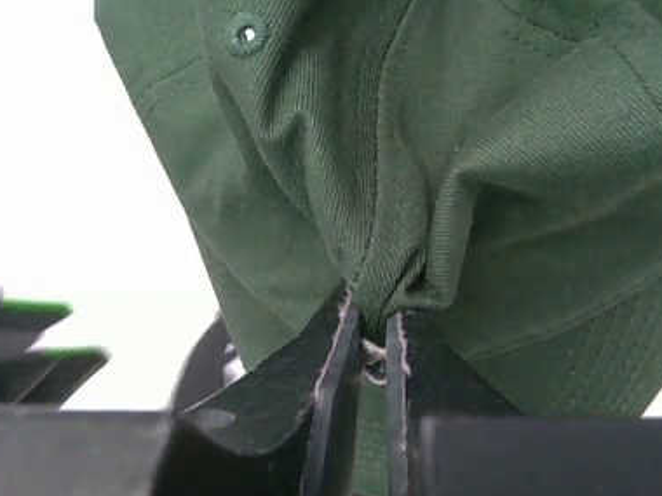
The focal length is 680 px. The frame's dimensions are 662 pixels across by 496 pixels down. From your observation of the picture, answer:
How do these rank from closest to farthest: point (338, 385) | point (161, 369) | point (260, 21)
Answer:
point (338, 385)
point (260, 21)
point (161, 369)

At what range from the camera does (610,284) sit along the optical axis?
139mm

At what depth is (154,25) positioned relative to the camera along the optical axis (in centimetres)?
15.0

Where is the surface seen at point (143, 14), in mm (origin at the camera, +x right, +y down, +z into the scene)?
(-40, -51, 151)

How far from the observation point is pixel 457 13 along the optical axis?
13.2cm

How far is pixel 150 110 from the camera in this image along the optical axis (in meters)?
0.154

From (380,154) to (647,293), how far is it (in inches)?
2.79

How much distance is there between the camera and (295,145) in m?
0.129

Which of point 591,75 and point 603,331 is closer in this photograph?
point 591,75

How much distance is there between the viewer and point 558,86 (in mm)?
115

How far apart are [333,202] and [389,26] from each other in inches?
1.44

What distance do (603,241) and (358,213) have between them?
5.1 cm

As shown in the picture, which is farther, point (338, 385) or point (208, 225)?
point (208, 225)

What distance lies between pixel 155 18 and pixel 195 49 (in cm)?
1.2

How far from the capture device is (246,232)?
15.5 cm

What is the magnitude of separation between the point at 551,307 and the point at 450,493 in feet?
0.361

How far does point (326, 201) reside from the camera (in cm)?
12.8

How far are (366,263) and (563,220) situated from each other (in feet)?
0.126

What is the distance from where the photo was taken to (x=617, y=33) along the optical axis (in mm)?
117

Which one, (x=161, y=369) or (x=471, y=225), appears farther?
(x=161, y=369)

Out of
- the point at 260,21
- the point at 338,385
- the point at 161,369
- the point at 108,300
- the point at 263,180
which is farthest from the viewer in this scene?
the point at 108,300

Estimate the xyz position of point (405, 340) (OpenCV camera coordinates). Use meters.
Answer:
(0.011, 0.014, 0.104)

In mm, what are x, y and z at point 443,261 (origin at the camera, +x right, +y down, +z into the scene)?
(21, 2, 123)
